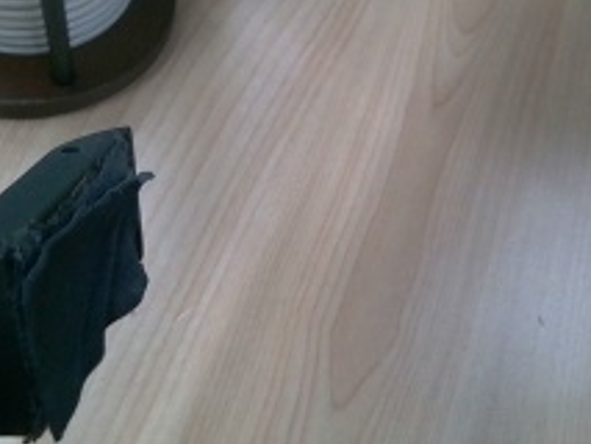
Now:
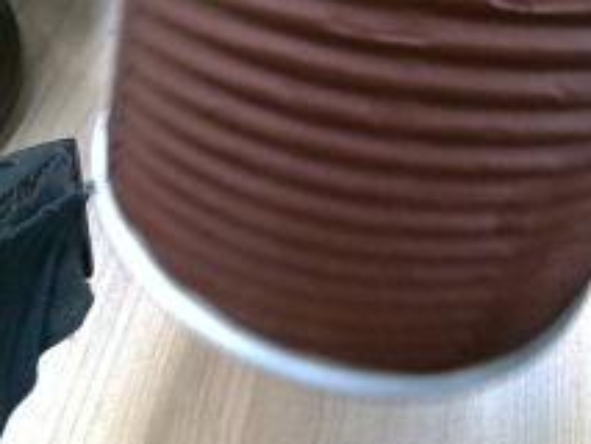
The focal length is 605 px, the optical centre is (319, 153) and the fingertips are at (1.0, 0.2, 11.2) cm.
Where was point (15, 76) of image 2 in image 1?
[172, 14]
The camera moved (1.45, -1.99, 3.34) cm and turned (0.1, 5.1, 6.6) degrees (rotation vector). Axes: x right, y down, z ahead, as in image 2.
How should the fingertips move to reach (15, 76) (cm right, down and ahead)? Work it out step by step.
Same point in image 1: (172, 14)
Lens distortion: small
Corrected for the turn = (172, 14) rotated by (-0.1, -5.1, -6.6) degrees = (98, 33)
Disparity in x = 98 - 15 = 83 px
Pixels from centre = 98 - 319 = -221 px
Depth = (focal length * move right - pixels from centre * move ahead) / disparity = (605 * 1.45 - (-221) * 3.34) / 83 = (877.25 - (-738.14)) / 83 = 1615.39 / 83 = 19.5 cm
Right of the camera = (x - centre x) * depth / focal length = (15 - 319) * 19.5 / 605 = -9.8 cm
Down from the camera = (y - centre y) * depth / focal length = (76 - 153) * 19.5 / 605 = -2.5 cm
From the fingertips = (right, down, depth) - fingertips = (-9.8, -2.5, 19.5) - (1.0, 0.2, 11.2) = (-10.8, -2.7, 8.3) cm
Between the fingers? no
